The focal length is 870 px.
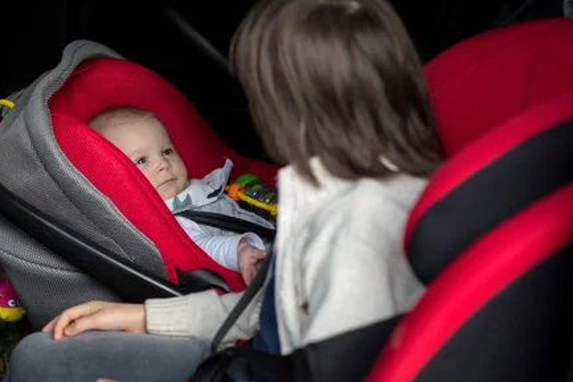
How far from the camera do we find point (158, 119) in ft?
6.73

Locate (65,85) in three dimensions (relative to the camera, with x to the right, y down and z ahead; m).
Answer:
(-0.48, -0.23, 1.90)

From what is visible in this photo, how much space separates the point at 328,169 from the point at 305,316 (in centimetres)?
19

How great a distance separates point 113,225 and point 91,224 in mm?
44

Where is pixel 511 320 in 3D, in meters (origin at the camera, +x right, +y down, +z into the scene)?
(0.23, 0.14, 0.90)

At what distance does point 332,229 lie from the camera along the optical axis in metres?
1.02

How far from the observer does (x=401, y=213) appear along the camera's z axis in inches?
40.7

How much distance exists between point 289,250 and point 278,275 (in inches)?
1.6

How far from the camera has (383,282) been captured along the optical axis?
99cm

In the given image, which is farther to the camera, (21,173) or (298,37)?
(21,173)

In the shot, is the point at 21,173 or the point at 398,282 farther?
the point at 21,173

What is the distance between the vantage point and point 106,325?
1.42m

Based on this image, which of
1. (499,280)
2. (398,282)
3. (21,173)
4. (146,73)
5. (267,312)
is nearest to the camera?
(499,280)

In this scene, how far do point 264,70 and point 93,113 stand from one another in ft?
3.09

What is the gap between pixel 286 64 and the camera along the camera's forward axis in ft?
3.52

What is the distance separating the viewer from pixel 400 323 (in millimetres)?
914

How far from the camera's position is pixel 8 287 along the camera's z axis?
203 cm

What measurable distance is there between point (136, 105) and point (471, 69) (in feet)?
3.20

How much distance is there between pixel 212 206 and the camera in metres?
2.02

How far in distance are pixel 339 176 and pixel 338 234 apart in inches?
3.7

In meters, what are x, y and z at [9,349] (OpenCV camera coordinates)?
(-0.67, 0.38, 2.13)

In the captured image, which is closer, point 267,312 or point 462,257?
point 462,257

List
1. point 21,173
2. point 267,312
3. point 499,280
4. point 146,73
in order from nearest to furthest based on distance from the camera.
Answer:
point 499,280 < point 267,312 < point 21,173 < point 146,73
